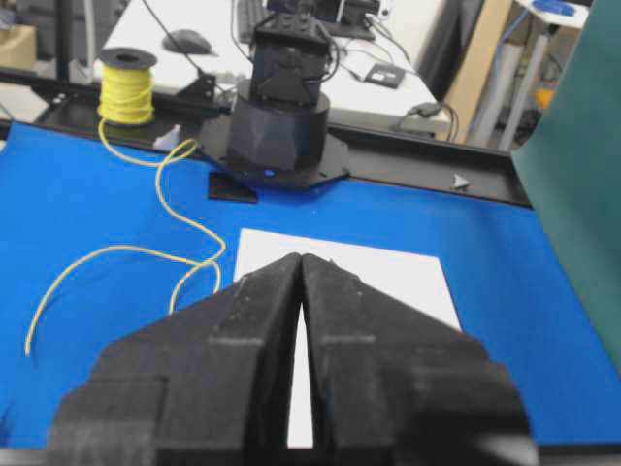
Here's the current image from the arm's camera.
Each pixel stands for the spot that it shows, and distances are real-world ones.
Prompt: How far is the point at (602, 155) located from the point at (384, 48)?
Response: 90.0 cm

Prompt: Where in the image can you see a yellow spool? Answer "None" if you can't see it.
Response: (128, 85)

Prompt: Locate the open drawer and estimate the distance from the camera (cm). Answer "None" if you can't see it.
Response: None

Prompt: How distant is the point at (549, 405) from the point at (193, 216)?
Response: 39.3 cm

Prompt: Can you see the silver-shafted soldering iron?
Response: no

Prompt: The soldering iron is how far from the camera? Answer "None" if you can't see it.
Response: None

